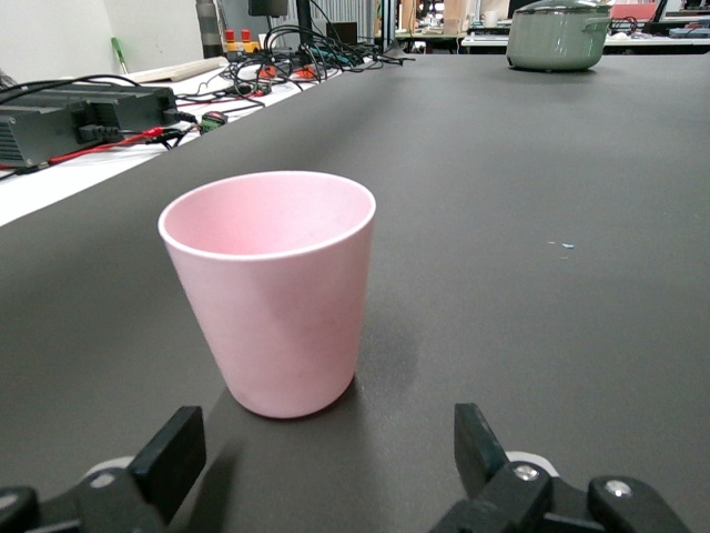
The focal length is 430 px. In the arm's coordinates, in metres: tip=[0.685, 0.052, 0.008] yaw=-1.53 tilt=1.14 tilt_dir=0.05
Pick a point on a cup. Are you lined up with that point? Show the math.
Cup: pixel (273, 289)
Spot straight below the gripper: (331, 433)
Error right in the image ≈ -0.013 m
Error up in the image ≈ 0.000 m
Image right, in the arm's axes = (cos(yaw), sin(yaw)) = (cos(-1.53), sin(-1.53)) = (0.041, -0.999)
Image up, in the arm's axes = (-sin(yaw), cos(yaw)) = (0.999, 0.041)
Move = error right × image right + error up × image up = -0.013 × (0.041, -0.999) + 0.000 × (0.999, 0.041) = (-0.001, 0.013) m
New position = tip + move = (0.685, 0.052) + (-0.001, 0.013) = (0.684, 0.065) m
Distance to move = √((-0.001)² + 0.013²) = 0.013 m
Lined up (within 0.02 m)? 0.013 < 0.02, so yes
